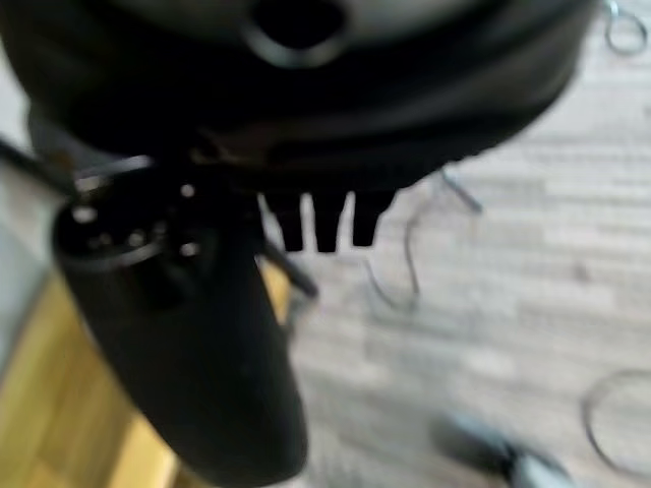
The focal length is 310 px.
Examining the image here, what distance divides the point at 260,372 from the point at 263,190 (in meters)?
0.048

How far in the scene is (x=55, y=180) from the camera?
37.4cm

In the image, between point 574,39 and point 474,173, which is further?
point 474,173

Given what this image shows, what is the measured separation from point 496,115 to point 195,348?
0.246ft

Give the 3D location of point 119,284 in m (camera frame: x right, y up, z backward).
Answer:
(-0.041, -0.006, -0.061)

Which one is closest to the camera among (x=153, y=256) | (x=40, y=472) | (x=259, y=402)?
(x=153, y=256)

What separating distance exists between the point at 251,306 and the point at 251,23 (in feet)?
0.187

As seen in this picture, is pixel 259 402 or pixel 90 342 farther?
pixel 90 342

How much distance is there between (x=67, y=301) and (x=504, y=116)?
0.550 metres

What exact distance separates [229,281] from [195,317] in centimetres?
1.0

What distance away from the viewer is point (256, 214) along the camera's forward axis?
76 millimetres

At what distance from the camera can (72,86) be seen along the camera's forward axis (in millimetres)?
45

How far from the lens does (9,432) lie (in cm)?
37.1

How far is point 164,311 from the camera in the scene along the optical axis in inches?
2.54

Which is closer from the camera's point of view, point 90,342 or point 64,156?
point 64,156

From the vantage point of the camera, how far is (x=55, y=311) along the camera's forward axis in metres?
0.415

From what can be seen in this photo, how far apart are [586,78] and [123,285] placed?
2.928ft

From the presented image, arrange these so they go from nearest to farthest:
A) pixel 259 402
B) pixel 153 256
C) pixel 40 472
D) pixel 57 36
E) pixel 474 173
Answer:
pixel 57 36 < pixel 153 256 < pixel 259 402 < pixel 40 472 < pixel 474 173

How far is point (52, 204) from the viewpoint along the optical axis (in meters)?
0.413

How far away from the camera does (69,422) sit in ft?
1.391

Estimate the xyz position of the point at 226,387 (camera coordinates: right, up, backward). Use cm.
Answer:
(-2.5, -3.4, -7.7)

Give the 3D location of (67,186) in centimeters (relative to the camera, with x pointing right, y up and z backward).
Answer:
(-32.0, 8.4, -38.0)

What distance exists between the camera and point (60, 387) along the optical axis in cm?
42.5
